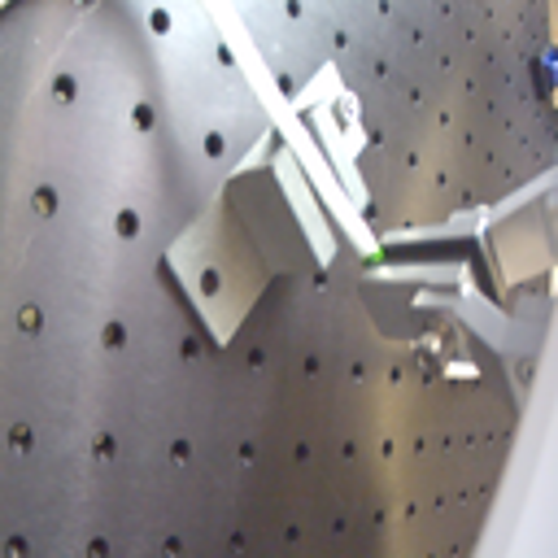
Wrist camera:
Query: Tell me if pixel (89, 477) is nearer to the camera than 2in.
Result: no
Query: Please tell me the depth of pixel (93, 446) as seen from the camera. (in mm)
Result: That's 125mm.
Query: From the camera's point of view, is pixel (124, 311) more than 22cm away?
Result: no
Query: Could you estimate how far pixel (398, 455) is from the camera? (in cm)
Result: Maybe 20.2cm.
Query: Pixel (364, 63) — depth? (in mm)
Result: Somewhere near 186mm.
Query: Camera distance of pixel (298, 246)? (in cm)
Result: Approximately 13.7cm.
